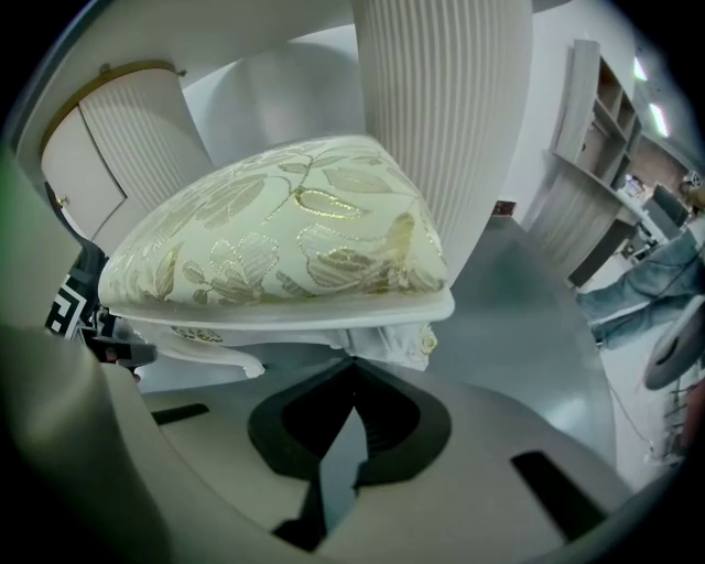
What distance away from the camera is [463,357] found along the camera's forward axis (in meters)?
0.364

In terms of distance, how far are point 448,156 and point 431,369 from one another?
1.423ft

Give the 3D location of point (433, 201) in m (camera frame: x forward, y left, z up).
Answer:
(0.238, -0.126, 0.123)

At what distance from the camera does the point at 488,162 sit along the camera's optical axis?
7.01 inches

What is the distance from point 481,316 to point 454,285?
5.06 inches

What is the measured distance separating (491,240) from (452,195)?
588 millimetres

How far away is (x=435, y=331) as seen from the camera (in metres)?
0.415

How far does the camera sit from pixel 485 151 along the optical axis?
0.164 meters

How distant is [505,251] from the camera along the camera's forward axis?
1.840 ft

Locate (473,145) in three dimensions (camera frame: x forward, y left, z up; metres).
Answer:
(0.161, -0.160, 0.179)

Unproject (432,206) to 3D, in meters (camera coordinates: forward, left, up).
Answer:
(0.246, -0.126, 0.117)

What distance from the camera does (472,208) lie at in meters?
0.242

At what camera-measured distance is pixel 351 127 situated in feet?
1.410

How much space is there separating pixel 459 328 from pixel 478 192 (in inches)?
13.93

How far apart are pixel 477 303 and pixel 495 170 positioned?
39.3cm

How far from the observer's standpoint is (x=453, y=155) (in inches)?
7.02

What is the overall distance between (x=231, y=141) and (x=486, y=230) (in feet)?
3.645

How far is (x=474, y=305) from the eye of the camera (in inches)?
17.45
